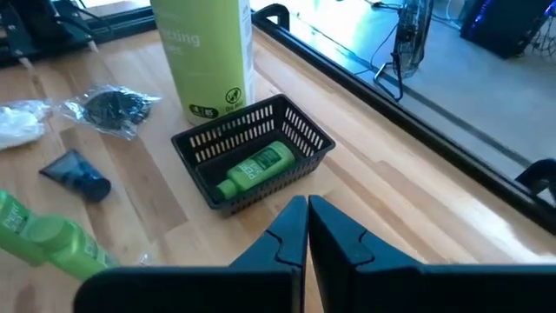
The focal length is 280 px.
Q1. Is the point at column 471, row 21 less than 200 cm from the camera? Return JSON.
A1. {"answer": false}

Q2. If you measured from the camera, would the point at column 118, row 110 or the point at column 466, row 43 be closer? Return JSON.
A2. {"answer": "point at column 118, row 110"}

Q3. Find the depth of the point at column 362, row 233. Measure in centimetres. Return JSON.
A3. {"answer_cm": 7.2}

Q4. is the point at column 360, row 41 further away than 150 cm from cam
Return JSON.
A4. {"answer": true}

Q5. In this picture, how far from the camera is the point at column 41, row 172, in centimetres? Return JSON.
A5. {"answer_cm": 33.9}

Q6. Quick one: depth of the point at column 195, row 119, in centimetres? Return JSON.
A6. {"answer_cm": 39.0}

